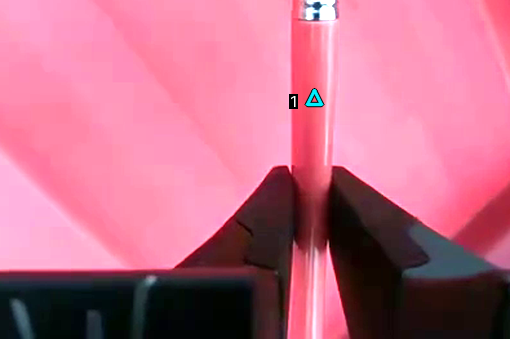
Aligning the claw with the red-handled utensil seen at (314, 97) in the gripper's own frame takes zero centimetres to the left and three centimetres up.
